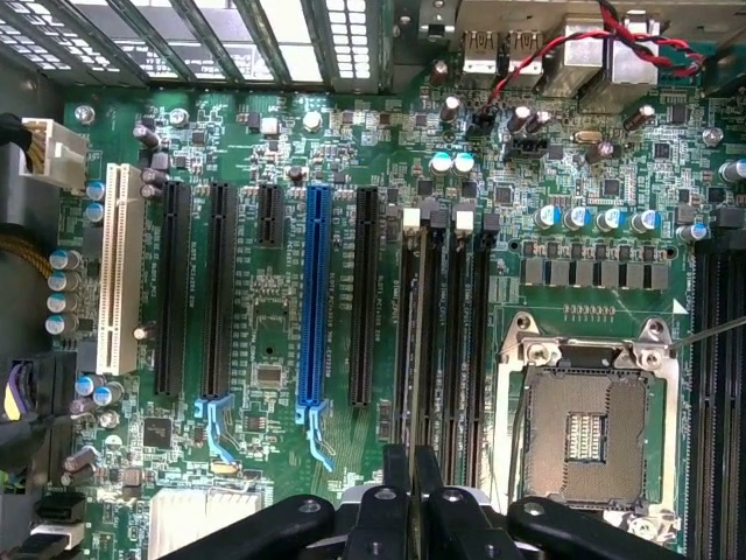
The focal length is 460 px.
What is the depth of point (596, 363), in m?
0.194
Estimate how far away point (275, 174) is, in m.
0.199
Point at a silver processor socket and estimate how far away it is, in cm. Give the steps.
Position in the image: (589, 420)
Endpoints: (496, 423), (679, 431)
Span in pixels = sqrt((679 - 496)^2 + (431 - 423)^2) = 183 px
True span: about 7.8 cm
Distance = focal length * true span / span in pixels = 460 * 7.8 / 183 = 19.6 cm
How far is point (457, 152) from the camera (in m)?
0.198
